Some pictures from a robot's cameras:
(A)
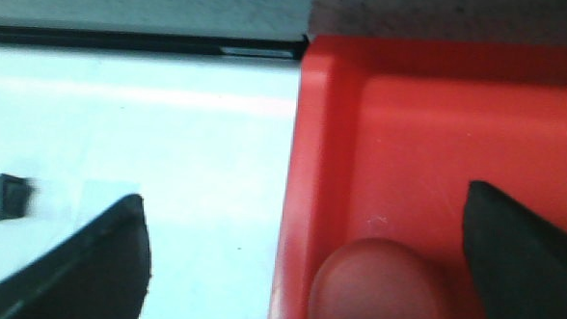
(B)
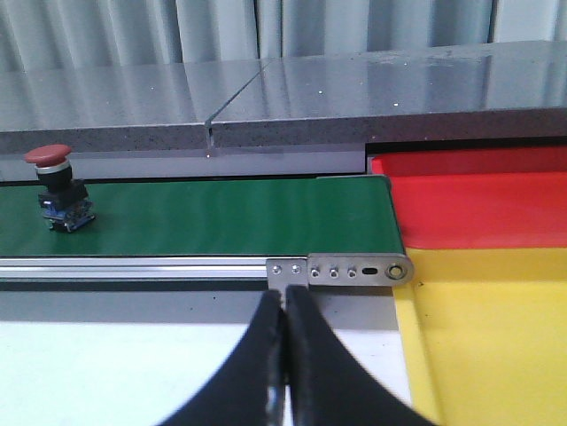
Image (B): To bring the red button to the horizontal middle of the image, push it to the right.
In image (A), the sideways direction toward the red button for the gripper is right.
